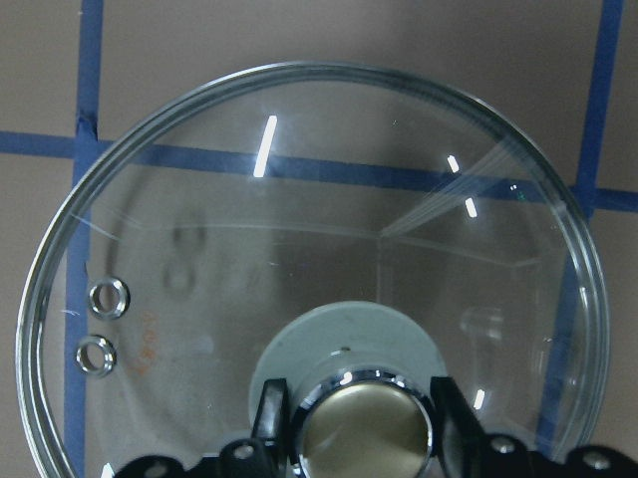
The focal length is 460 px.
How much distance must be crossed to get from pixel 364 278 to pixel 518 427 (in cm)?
11.2

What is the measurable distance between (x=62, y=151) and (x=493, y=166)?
0.199 m

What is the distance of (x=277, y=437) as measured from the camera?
12.3 centimetres

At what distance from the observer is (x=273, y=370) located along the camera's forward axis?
157 millimetres

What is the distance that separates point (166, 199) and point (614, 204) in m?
0.214

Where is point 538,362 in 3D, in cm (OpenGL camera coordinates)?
(10.8, -6.3, -23.1)

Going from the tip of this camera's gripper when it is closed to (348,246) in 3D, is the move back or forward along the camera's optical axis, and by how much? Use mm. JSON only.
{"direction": "forward", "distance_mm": 59}

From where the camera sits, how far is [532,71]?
0.214m

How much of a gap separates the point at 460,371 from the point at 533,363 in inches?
1.48

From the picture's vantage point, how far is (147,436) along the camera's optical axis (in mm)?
226

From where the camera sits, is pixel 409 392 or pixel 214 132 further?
pixel 214 132

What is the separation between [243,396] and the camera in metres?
0.224

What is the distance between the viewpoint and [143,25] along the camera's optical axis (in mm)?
206

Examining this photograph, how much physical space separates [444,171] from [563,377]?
0.122 m

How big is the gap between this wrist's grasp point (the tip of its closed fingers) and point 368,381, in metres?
0.033

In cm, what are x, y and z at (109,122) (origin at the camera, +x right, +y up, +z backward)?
(-9.8, 5.3, -21.0)

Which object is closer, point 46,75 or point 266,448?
point 266,448

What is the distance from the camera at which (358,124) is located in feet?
0.697

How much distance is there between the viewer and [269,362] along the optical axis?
0.159 m

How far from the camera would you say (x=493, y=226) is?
21.9cm

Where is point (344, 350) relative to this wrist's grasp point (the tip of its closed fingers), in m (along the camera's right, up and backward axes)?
(-0.005, 0.021, 0.006)

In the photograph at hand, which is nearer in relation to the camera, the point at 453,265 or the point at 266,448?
the point at 266,448

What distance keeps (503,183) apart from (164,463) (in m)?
0.181

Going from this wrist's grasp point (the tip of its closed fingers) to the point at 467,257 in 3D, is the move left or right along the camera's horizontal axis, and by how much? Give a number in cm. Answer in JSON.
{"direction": "right", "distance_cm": 5.7}

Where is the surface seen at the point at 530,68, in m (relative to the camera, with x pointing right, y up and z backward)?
(0.096, 0.079, -0.214)
